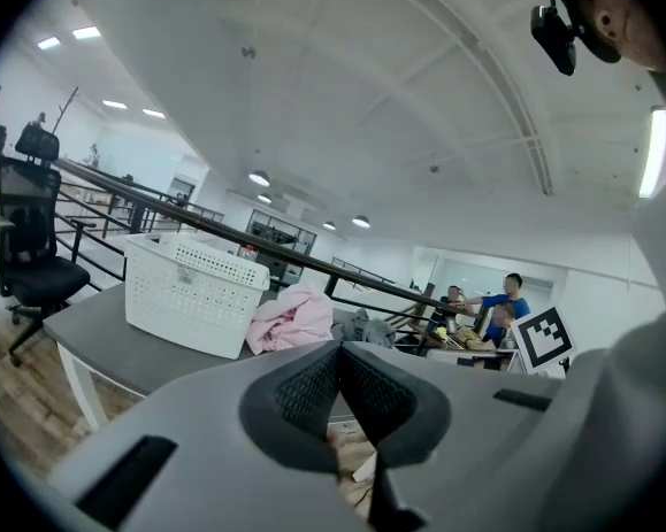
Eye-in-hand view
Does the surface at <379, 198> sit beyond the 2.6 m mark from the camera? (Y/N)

Y.

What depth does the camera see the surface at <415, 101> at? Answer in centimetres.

Around 181.0 cm.

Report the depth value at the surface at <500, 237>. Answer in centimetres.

Around 245.1 cm.

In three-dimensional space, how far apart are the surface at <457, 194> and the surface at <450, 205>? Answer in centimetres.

Around 29.7 cm.

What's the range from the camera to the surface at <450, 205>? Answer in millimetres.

Around 3527 mm.

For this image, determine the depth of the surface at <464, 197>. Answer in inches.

Around 127.1 in.

